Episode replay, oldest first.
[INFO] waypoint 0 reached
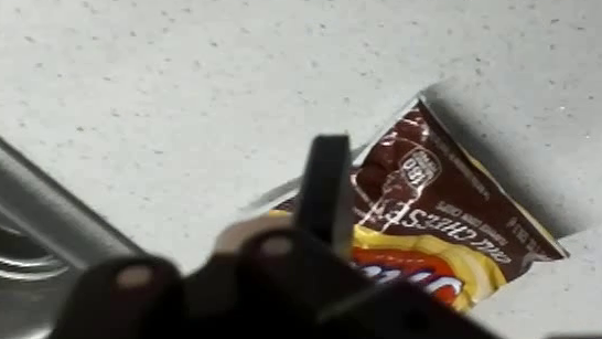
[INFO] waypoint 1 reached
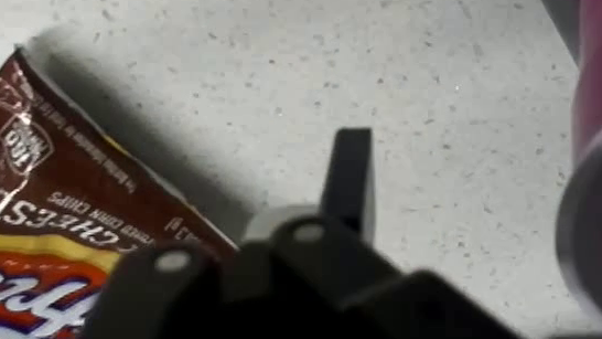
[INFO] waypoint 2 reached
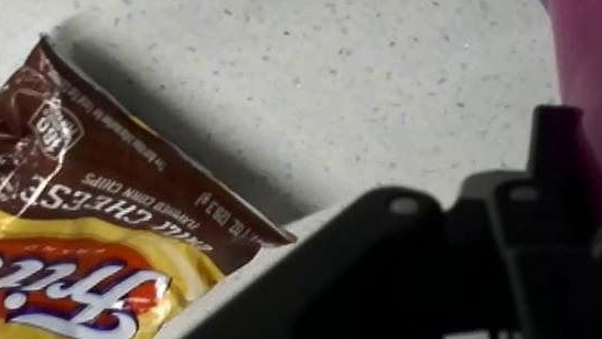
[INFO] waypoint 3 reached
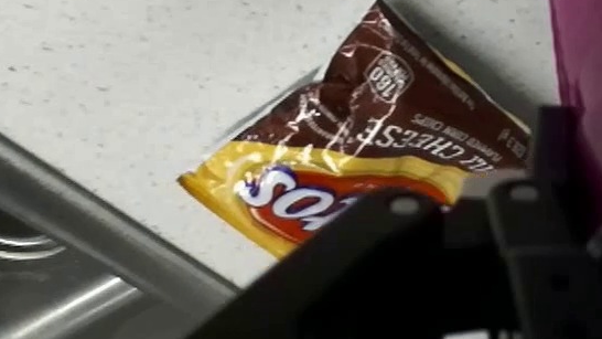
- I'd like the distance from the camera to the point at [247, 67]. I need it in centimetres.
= 35.4
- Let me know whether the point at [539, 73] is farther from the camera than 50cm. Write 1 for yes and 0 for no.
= 0
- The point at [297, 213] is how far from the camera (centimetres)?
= 36.0
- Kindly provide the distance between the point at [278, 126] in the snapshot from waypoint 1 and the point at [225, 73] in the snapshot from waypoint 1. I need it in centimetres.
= 2.9
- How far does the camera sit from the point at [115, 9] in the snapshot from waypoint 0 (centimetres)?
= 35.8
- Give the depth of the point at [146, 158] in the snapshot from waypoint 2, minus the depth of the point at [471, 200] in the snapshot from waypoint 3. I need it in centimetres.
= 17.7
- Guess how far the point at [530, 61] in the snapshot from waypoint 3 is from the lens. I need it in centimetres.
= 33.0
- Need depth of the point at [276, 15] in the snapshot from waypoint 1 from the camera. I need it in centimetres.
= 26.2
